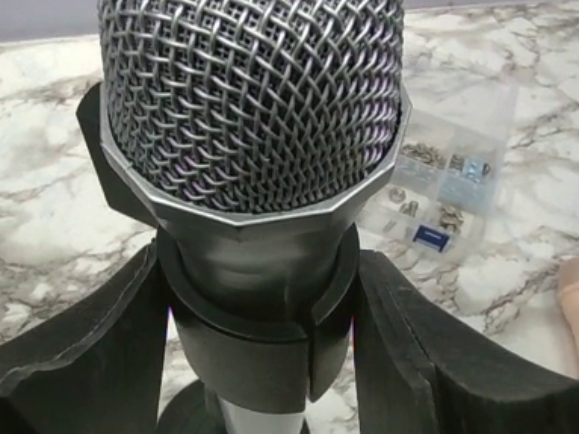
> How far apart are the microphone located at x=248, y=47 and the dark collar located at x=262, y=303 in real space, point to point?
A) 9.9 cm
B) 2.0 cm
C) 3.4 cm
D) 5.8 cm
D
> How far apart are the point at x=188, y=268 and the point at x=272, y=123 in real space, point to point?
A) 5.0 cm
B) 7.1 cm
A
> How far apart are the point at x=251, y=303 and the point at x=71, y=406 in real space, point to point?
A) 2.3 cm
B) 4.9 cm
B
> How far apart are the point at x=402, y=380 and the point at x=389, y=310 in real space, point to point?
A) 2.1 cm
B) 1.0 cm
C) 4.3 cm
A
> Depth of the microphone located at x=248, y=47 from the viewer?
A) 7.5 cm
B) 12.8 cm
A
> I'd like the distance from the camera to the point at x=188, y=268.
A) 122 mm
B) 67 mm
A
